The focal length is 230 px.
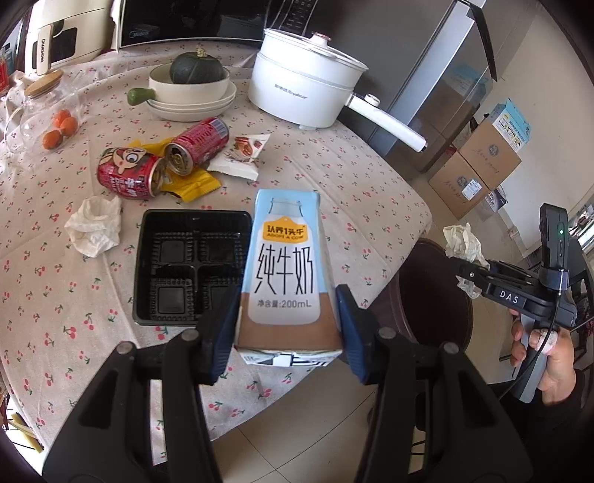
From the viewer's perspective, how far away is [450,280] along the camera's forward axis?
42.2 cm

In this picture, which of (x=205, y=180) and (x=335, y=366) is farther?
(x=335, y=366)

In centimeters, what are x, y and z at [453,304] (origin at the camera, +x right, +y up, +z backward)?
(38.5, -16.4, -40.7)

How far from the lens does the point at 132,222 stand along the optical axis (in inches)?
8.59

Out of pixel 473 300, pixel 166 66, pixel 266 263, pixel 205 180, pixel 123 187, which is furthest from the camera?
pixel 473 300

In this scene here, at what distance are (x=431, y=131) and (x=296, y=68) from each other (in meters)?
0.62

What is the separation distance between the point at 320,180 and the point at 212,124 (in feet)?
0.60

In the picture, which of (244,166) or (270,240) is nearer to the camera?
(270,240)

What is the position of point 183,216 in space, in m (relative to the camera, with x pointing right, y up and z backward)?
(-0.104, 0.017, -0.214)

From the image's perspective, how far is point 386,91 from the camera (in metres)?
0.50

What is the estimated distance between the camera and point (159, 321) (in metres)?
0.15

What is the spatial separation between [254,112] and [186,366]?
0.47 metres

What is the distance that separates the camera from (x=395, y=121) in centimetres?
42.0

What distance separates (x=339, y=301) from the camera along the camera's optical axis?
0.11 m

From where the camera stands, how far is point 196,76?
29.3 cm

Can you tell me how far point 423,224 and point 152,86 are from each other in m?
0.55

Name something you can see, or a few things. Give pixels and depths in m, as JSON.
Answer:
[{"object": "blue-and-white milk carton", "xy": [286, 268], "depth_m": 0.114}, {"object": "black tray", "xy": [186, 268], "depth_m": 0.202}, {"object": "white tissue", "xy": [95, 230], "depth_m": 0.172}]

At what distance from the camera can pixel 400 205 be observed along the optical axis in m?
0.40
